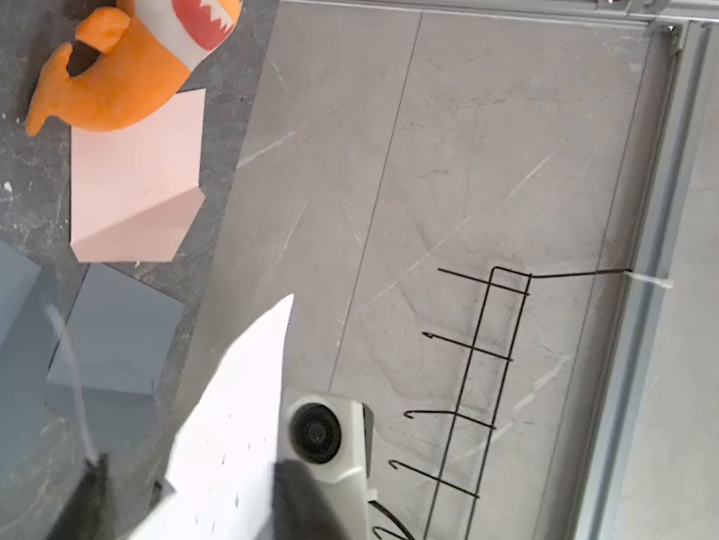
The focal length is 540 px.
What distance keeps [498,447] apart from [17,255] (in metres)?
0.586

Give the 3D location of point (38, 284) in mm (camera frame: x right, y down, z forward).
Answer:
(-261, 14, 399)

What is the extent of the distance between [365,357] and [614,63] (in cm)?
44.5

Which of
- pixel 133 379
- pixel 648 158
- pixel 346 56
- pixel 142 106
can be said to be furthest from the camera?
pixel 346 56

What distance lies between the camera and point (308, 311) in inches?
31.08

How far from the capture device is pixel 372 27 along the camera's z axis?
0.783 m

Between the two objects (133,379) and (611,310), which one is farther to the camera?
(611,310)

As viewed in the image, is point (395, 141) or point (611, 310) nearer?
point (611, 310)

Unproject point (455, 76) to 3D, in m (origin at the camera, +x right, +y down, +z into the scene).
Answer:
(0.118, -0.242, 0.763)

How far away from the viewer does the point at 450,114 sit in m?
0.764

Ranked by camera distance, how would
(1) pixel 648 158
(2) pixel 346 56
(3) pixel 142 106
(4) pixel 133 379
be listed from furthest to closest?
(2) pixel 346 56 > (1) pixel 648 158 > (4) pixel 133 379 > (3) pixel 142 106

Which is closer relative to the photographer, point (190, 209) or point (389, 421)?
point (190, 209)

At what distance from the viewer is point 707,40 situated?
70.1cm

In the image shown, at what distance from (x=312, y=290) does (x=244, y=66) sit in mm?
305

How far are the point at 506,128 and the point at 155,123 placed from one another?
0.451 meters

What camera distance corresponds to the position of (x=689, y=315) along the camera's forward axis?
71.6cm

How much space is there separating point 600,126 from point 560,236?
129mm

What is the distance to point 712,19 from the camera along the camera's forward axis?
69.7 centimetres

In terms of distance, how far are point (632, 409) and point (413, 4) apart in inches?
20.06

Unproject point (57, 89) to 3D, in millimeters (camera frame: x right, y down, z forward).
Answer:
(-211, -119, 335)

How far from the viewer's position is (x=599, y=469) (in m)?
0.703

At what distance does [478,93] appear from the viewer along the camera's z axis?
759mm

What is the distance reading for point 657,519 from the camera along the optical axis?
715 mm
